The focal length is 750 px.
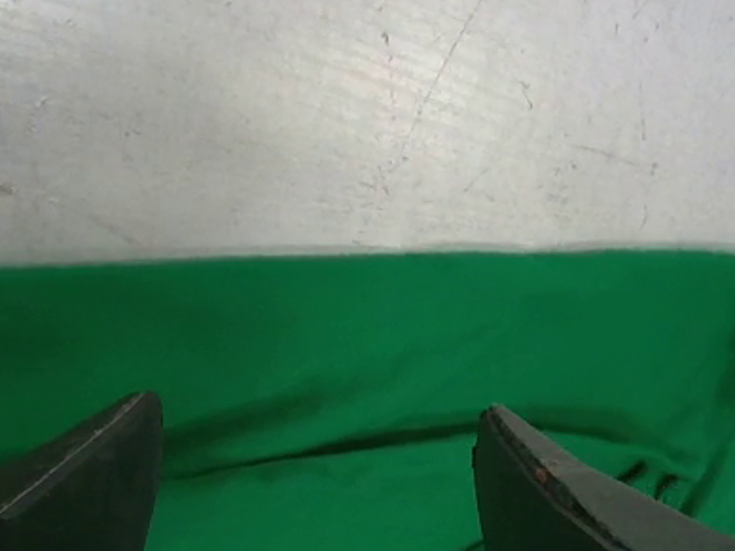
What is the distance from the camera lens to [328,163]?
0.723ft

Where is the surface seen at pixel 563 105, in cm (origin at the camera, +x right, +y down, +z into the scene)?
(6.9, -6.0, 27.0)

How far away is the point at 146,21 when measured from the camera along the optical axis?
0.592 feet

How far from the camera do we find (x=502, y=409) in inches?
5.39

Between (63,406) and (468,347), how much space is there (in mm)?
141

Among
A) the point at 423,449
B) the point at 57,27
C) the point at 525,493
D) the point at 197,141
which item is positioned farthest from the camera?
the point at 423,449

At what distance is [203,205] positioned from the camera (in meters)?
0.201

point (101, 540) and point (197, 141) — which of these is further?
point (197, 141)

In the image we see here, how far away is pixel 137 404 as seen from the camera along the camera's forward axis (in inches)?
5.30

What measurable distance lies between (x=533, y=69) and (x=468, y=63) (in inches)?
1.13

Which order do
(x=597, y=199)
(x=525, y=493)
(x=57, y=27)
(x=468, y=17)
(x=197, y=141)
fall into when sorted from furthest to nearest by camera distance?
(x=597, y=199)
(x=468, y=17)
(x=197, y=141)
(x=57, y=27)
(x=525, y=493)

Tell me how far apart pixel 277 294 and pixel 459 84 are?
0.088m

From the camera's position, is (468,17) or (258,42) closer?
(258,42)

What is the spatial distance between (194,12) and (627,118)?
17.7cm

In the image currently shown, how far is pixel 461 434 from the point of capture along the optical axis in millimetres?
274

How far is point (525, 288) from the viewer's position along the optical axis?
0.924 ft

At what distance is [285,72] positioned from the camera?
20.5 cm

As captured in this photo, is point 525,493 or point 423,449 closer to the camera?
point 525,493

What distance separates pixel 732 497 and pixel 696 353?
0.108 meters

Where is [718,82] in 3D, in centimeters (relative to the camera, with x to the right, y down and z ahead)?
(14.6, -8.0, 31.9)

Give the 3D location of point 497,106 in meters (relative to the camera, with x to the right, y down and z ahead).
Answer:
(0.043, -0.055, 0.252)

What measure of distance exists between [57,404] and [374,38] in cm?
13.3

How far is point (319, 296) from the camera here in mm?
230
